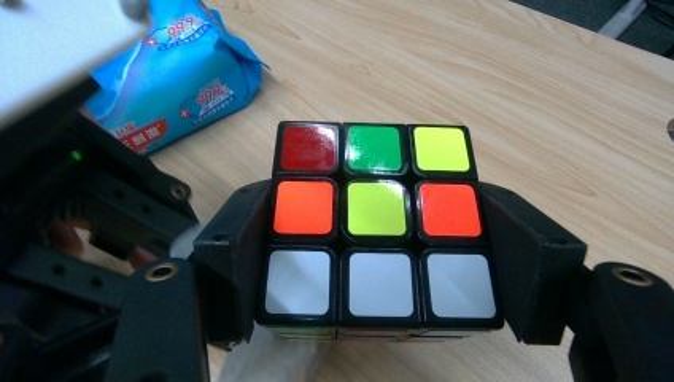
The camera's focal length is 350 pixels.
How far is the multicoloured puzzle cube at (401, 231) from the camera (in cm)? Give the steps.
True size ≈ 4.9 cm
Opposite edges: (269, 229), (486, 233)
Size in the image = √((486 − 269)² + (233 − 229)²) = 217 px
Depth = focal length × true size ÷ size in the image = 350 × 4.9 ÷ 217 = 7.9 cm
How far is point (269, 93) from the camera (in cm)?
28.8
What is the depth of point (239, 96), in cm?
26.8
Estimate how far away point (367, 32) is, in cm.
33.5
